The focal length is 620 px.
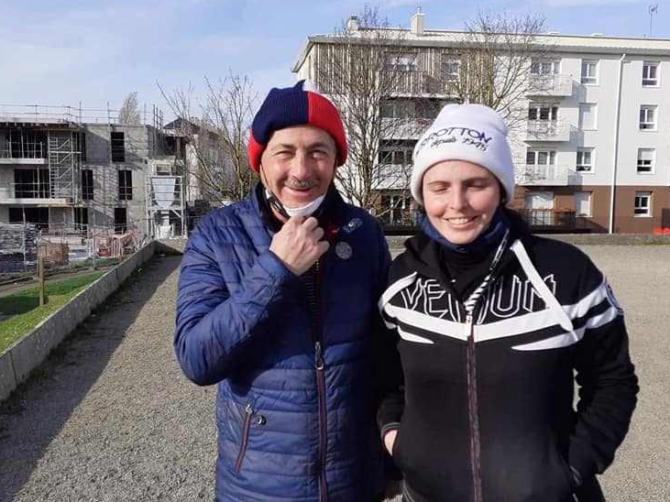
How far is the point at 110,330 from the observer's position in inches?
368

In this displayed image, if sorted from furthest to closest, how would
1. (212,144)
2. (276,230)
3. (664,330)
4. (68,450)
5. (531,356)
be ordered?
1. (212,144)
2. (664,330)
3. (68,450)
4. (276,230)
5. (531,356)

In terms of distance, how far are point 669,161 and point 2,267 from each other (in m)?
40.5

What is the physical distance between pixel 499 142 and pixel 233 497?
1.36 m

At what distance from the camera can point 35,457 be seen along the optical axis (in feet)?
14.9

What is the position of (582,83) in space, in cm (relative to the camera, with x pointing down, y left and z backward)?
(-1100, -1628, -4144)

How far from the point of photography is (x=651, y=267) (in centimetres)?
1567

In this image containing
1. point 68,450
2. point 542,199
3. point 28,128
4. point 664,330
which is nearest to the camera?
point 68,450

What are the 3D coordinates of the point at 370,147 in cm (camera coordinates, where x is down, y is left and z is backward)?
(-447, -154, -2715)

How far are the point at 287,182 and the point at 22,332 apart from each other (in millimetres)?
9020

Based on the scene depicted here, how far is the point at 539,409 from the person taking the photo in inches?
65.3

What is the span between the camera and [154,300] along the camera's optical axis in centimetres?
1226

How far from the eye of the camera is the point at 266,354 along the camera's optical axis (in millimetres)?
1874

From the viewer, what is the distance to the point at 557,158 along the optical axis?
41.2m

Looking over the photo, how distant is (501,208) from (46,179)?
178 feet

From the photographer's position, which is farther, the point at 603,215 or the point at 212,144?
the point at 603,215

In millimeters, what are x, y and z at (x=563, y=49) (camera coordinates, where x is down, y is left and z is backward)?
(-12963, -14700, -40604)

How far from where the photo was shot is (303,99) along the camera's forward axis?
1.90 metres

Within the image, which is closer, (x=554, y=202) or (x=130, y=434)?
(x=130, y=434)

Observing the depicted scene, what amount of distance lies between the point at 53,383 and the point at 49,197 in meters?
47.8

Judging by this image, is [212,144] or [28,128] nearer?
[212,144]

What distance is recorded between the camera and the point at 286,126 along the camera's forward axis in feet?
6.21

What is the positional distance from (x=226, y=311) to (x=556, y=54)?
43.6 meters
